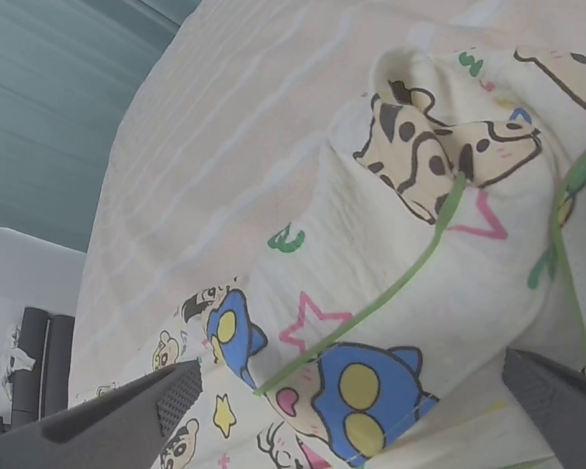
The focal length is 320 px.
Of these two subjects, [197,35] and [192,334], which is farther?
[197,35]

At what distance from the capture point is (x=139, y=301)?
1.053ft

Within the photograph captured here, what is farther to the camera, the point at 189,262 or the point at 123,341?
the point at 123,341

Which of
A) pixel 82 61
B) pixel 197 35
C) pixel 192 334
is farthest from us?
pixel 82 61

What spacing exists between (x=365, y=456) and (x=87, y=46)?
155.0 cm

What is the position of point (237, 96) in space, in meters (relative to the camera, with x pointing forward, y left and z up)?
(0.290, 0.055, 0.129)

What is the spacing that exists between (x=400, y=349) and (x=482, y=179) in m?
0.051

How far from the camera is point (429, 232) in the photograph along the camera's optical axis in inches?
3.19

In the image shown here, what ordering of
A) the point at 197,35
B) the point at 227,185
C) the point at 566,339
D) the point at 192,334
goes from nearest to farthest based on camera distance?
the point at 566,339 < the point at 192,334 < the point at 227,185 < the point at 197,35

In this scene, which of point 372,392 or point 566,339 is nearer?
point 566,339

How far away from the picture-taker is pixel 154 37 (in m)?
1.127

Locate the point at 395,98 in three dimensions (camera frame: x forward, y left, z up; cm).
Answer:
(9.4, -3.2, 4.3)

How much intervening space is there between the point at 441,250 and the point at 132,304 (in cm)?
34.2

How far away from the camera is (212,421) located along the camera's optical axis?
0.163m

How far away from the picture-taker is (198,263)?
0.777 feet

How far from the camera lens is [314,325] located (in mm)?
102

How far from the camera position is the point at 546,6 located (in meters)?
0.085

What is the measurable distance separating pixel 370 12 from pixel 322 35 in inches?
1.74

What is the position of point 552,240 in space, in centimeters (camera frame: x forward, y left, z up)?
(5.9, -5.9, -0.3)

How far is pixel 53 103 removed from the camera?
1.242 meters

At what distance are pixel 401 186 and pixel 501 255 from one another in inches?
1.33

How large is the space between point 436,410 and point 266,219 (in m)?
0.135

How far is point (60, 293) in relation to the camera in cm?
181.7
